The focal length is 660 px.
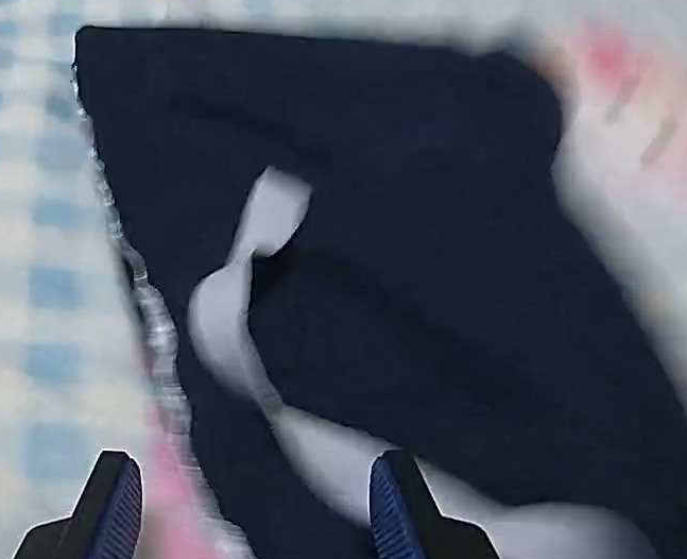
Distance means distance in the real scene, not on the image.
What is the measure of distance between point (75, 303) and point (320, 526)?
88mm

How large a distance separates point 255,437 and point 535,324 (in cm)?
10.1

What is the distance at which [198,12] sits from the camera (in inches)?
10.86

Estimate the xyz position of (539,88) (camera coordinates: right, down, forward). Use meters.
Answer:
(0.100, -0.095, 0.309)

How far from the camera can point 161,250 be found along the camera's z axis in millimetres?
181

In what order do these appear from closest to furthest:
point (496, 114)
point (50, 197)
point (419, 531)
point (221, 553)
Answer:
point (419, 531) < point (221, 553) < point (50, 197) < point (496, 114)

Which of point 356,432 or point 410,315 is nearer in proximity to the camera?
point 356,432

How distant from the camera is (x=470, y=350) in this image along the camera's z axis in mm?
191

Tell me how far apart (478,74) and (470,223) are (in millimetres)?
105

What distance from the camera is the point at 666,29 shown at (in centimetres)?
47.7

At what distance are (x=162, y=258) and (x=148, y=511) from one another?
73mm

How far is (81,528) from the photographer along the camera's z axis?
0.09 metres

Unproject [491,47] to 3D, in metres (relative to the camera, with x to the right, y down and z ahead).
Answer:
(0.082, -0.125, 0.334)

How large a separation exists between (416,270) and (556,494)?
0.263ft

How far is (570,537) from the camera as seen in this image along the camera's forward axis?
0.514 ft

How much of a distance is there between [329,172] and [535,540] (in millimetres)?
135

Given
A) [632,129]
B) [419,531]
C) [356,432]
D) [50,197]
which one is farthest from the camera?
[632,129]

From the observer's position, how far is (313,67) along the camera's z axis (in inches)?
10.13

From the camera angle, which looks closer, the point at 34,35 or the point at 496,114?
the point at 34,35

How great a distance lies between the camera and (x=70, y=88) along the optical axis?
0.731ft

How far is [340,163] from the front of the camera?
0.749ft

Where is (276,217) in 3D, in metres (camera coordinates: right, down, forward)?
(-0.020, -0.019, 0.201)
